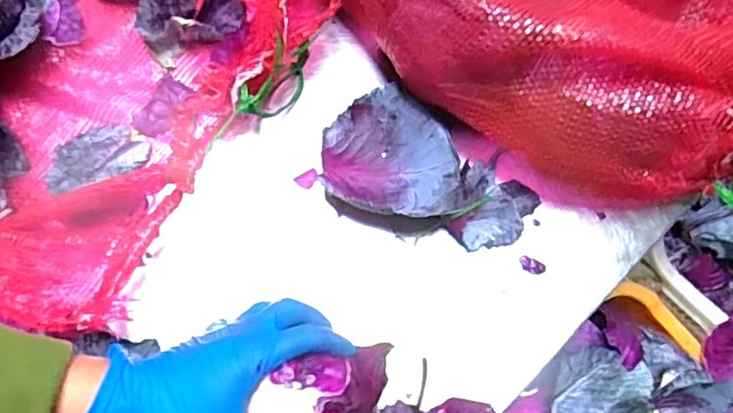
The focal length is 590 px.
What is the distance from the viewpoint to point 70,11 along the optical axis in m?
0.59

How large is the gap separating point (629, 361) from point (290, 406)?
18.38 inches

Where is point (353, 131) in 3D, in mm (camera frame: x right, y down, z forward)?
(-12, -73, 578)

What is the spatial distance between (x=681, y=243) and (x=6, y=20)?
1.03 meters

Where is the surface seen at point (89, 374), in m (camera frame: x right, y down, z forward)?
(-0.165, 0.101, 0.354)

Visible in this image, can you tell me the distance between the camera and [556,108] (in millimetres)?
479

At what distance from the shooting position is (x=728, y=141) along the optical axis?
1.495 ft

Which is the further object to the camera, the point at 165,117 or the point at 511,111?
the point at 165,117

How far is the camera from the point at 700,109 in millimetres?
449

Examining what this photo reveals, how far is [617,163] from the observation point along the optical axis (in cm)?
49.2

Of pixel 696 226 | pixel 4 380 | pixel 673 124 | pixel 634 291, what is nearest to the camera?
pixel 4 380

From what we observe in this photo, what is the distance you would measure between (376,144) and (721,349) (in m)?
0.53

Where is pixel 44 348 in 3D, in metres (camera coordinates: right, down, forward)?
(-0.191, 0.084, 0.350)

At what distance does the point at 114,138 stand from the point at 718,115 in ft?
1.70

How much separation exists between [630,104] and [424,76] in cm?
16.6

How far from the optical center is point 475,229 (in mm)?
563

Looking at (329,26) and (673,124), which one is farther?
(329,26)

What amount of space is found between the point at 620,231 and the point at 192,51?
1.507 ft

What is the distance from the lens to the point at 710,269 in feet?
3.36

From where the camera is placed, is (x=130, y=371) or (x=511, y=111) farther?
(x=511, y=111)

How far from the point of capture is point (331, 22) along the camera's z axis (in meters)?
0.60

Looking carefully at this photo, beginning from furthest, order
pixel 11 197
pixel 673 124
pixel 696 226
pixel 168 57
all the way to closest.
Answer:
1. pixel 696 226
2. pixel 168 57
3. pixel 11 197
4. pixel 673 124

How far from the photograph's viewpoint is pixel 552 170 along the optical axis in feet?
1.69
